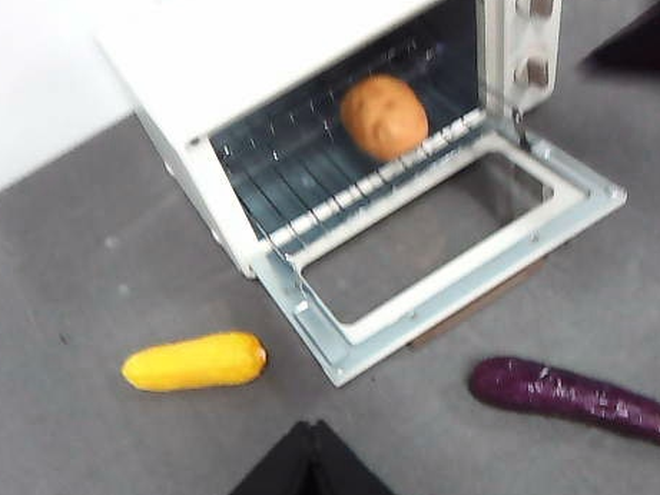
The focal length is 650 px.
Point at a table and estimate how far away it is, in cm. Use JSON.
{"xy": [12, 439], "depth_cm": 60.6}
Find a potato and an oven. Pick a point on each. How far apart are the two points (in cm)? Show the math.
Potato: pixel (385, 115), depth ≈ 57.5 cm
Oven: pixel (272, 25), depth ≈ 50.5 cm
Gap across the image ≈ 10.7 cm
Depth gap = 57.5 − 50.5 = 7.0 cm
Total distance = √(gap across the image² + depth gap²) = √(10.7² + 7.0²) = 12.8 cm
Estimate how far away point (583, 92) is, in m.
0.67
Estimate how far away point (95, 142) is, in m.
0.82
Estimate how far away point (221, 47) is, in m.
0.51
